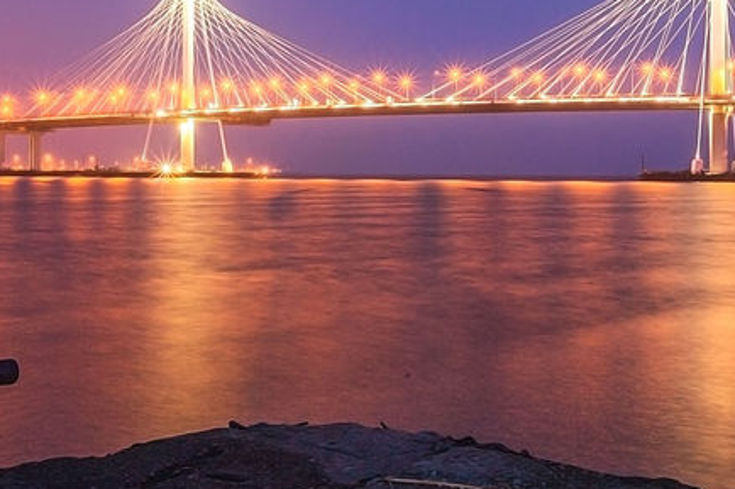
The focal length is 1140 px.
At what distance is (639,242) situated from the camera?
97.1 ft

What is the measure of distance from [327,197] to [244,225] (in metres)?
35.8

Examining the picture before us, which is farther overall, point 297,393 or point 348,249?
point 348,249

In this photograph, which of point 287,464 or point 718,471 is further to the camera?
point 718,471

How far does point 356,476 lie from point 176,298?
1133 centimetres

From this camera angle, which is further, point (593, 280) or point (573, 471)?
point (593, 280)

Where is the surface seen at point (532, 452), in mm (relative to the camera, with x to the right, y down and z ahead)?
(1035, 1307, 7407)

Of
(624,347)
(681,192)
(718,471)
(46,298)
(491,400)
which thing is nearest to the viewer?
(718,471)

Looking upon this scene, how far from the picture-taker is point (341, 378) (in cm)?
992

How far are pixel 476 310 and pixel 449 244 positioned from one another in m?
12.9

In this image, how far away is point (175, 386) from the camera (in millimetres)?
9418

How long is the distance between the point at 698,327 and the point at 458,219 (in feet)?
91.3

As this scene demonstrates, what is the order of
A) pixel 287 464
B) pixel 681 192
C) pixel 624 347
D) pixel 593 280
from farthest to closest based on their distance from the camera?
pixel 681 192, pixel 593 280, pixel 624 347, pixel 287 464

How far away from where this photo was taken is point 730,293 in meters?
17.6

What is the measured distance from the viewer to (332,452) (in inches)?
227

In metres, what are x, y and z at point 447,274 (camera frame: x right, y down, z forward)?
(1.38, 0.51, 19.91)

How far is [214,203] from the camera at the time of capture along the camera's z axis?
5694 centimetres

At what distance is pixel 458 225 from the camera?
3670cm

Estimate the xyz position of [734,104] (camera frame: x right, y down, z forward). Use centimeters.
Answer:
(2378, -920, 7509)

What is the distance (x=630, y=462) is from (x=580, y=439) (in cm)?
66

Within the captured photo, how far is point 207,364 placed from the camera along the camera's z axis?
34.6 feet

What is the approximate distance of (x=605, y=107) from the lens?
240 feet

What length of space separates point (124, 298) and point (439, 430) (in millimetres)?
9265
